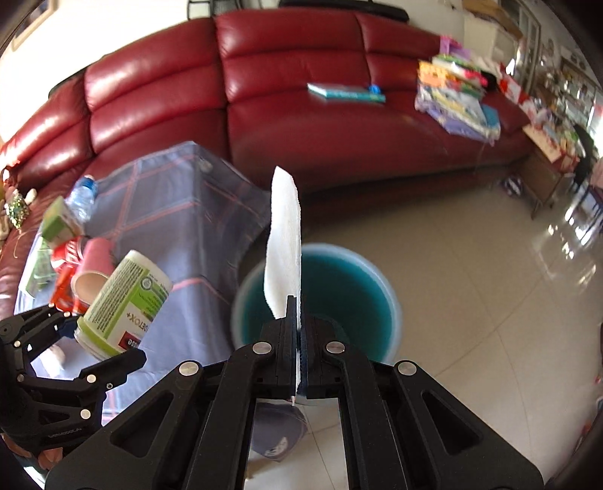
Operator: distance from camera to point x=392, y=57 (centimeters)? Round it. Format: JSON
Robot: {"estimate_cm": 83}
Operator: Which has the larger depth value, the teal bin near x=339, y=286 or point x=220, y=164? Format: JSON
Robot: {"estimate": "point x=220, y=164"}
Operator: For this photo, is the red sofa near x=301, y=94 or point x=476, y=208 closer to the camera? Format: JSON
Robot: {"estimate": "red sofa near x=301, y=94"}
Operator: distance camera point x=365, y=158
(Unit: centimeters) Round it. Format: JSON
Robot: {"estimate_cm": 59}
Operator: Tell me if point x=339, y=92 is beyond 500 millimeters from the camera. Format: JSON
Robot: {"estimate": true}
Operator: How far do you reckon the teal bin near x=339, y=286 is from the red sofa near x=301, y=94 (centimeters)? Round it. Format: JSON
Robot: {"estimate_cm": 79}
